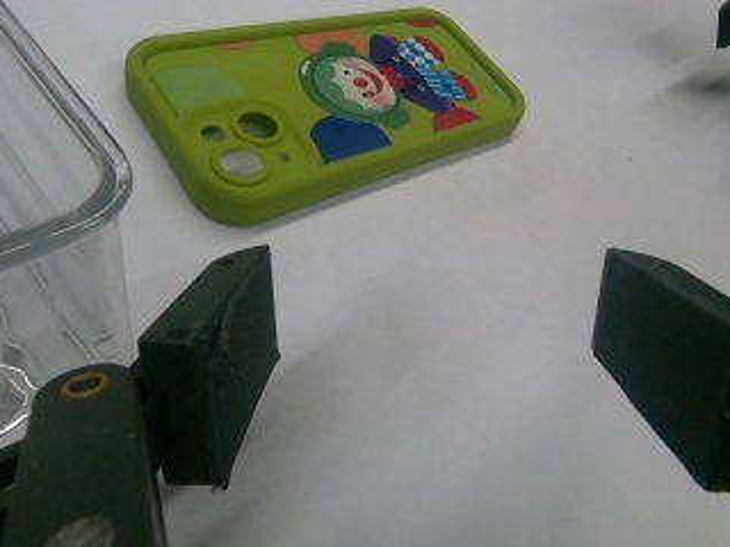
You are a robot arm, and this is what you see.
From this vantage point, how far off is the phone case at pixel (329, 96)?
About 188 millimetres.
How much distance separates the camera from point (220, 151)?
About 158 millimetres.
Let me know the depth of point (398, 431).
About 137 millimetres.
